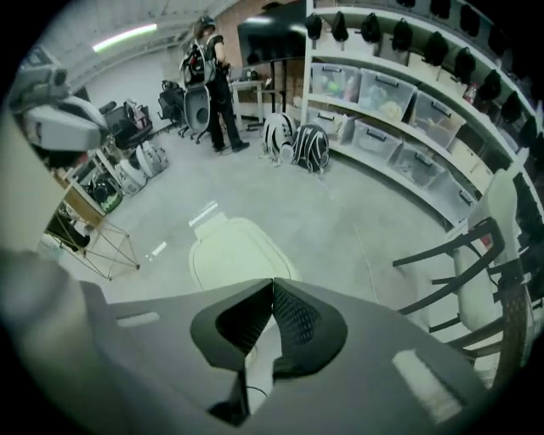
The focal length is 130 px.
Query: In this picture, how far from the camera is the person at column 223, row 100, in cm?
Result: 97.1 cm
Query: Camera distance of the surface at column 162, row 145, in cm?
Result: 202.6 cm
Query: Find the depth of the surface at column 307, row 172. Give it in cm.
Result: 114.5 cm
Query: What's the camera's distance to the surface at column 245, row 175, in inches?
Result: 44.7 in
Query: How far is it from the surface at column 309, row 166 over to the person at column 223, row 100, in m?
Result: 1.097 m
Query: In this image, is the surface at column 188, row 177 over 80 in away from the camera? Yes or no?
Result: no
